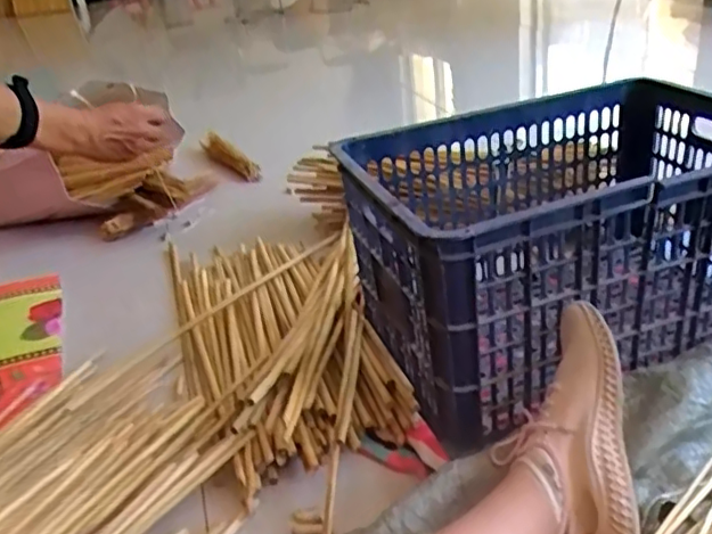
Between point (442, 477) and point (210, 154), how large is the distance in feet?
4.472

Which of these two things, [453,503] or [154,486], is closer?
[453,503]

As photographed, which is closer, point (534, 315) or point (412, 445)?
point (534, 315)

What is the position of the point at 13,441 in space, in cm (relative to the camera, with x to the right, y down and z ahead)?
(-41.8, 21.3, 86.2)

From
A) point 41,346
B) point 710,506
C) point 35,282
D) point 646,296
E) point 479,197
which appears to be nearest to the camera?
point 710,506

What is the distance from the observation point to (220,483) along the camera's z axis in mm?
762

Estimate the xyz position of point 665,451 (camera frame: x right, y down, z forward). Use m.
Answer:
(0.320, 0.191, 0.681)

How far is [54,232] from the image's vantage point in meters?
1.547

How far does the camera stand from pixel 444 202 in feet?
3.222

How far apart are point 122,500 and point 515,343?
0.435 metres

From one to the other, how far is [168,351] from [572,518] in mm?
617

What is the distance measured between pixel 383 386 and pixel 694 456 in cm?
35.2

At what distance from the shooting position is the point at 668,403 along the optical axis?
0.698 m

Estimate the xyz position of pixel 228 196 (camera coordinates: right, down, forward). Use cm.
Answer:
(-28.5, -15.9, 154.7)

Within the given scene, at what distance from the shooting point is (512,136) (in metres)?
0.937

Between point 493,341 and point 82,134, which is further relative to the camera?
point 82,134

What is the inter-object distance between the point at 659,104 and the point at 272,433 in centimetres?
70.6

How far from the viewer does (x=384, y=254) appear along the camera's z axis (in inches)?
30.44

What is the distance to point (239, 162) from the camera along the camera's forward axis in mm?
1651

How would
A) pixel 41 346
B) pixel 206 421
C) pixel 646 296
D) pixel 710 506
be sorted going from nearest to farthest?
1. pixel 710 506
2. pixel 646 296
3. pixel 206 421
4. pixel 41 346

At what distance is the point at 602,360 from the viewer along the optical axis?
2.041 feet

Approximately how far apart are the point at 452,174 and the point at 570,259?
32.5 cm

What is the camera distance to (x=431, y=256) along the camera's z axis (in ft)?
2.081
